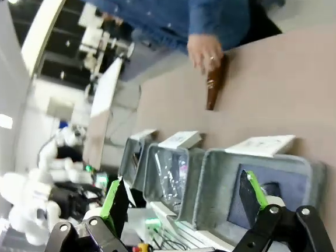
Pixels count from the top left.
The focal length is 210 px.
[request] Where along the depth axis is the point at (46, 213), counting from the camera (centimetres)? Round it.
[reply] 43 centimetres.
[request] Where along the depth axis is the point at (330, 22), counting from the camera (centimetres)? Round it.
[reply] 100 centimetres.
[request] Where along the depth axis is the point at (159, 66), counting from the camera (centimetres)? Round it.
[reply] 330 centimetres.
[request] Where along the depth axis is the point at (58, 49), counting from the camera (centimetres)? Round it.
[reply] 474 centimetres.
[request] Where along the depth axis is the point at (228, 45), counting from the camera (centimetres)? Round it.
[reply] 71 centimetres.
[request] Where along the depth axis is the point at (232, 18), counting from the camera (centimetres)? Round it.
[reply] 64 centimetres.
